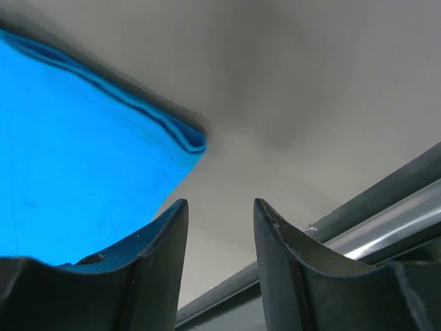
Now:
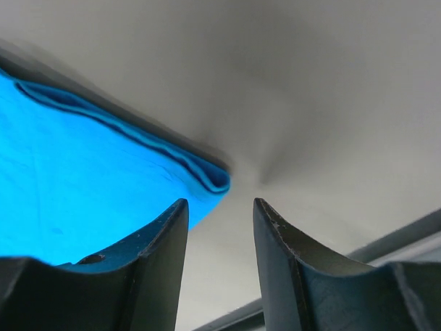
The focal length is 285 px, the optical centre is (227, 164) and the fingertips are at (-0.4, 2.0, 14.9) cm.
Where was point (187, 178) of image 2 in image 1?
[165, 139]
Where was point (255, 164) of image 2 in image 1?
[230, 129]
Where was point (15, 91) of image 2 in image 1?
out of view
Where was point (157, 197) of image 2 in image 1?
[135, 161]
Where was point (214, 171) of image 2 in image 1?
[191, 132]
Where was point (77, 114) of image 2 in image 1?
[60, 68]
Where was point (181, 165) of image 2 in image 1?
[159, 125]
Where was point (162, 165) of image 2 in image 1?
[141, 125]
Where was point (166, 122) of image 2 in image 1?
[146, 81]
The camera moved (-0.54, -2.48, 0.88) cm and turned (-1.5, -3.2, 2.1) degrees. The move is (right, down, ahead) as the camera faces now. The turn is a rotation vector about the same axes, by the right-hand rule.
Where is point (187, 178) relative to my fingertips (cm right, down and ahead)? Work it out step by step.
In image 1: (165, 139)
Lens distortion: small
With the camera's turn undone = (165, 139) rotated by (1.5, 3.2, -2.1) degrees = (180, 134)
Parallax in y = 134 - 178 = -44 px
Pixels from centre = 134 - 164 = -30 px
Depth = (focal length × move down - pixels from centre × move ahead) / parallax = (285 × (-2.48) - (-30) × 0.88) / (-44) = (-706.8 - (-26.4)) / (-44) = -680.4 / (-44) = 15.5 cm
Right of the camera = (x - centre x) × depth / focal length = (187 - 227) × 15.5 / 285 = -2.2 cm
Down from the camera = (y - centre y) × depth / focal length = (178 - 164) × 15.5 / 285 = 0.8 cm
From the fingertips = (right, down, depth) - fingertips = (-2.2, 0.8, 15.5) - (-0.4, 2.0, 14.9) = (-1.8, -1.2, 0.6) cm
Would the fingertips close on that exact spot? maybe
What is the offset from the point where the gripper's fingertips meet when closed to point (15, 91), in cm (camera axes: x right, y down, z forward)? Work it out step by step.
In image 1: out of view, so can't triangulate
Depth by eye ≈ 13.2 cm
Right of the camera ≈ -10.0 cm
Down from the camera ≈ -3.4 cm
From the fingertips = (right, down, depth) - fingertips = (-10.0, -3.4, 13.2) - (-0.4, 2.0, 14.9) = (-9.6, -5.4, -1.7) cm
Would the fingertips close on that exact spot? no
